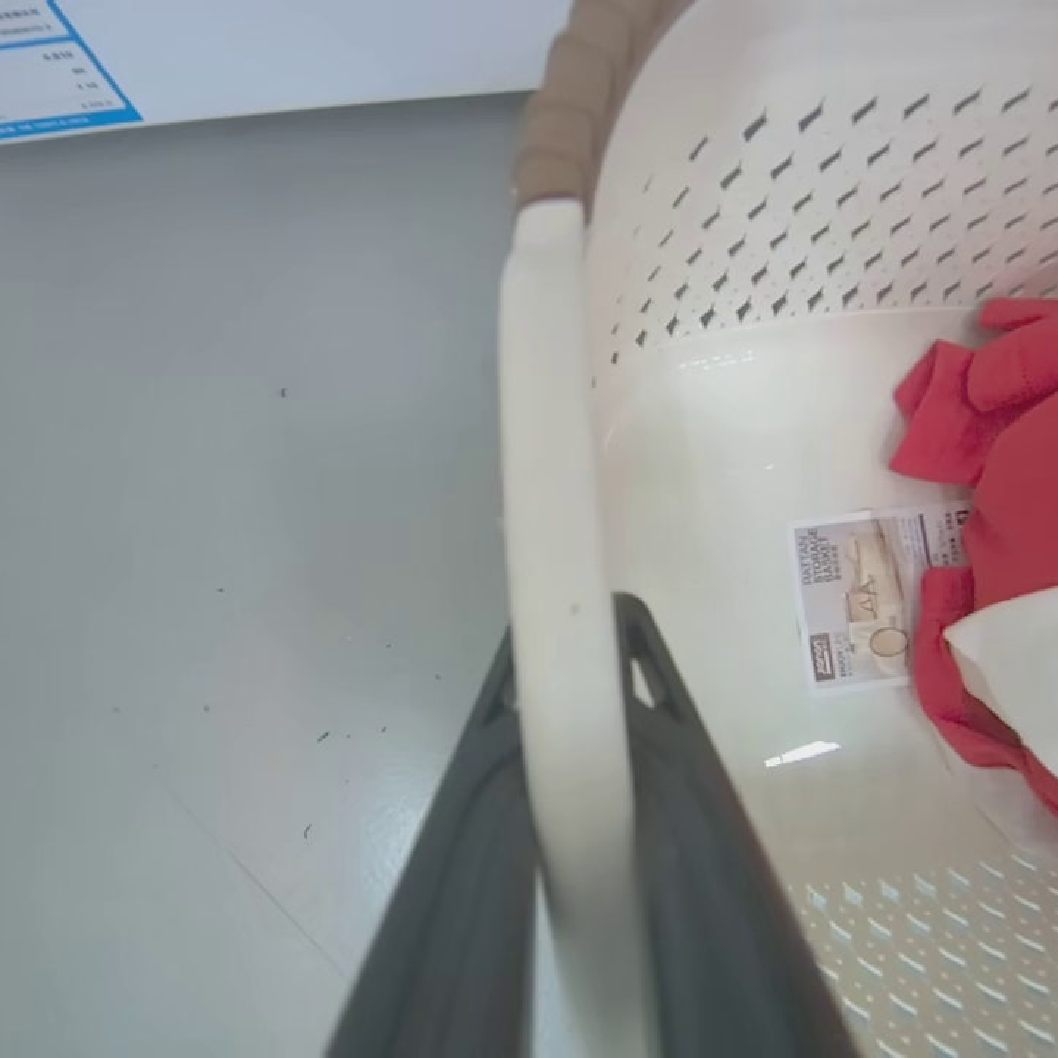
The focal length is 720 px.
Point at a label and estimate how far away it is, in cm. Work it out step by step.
Pixel: (863, 553)
Edge pixels: (878, 511), (897, 685)
Apparent size = sqrt((897 - 878)^2 + (685 - 511)^2) = 175 px
Real size ≈ 6.3 cm
Distance = focal length * real size / apparent size = 720 * 6.3 / 175 = 25.9 cm
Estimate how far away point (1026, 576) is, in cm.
21.6
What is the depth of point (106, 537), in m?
0.243
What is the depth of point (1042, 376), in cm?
22.2
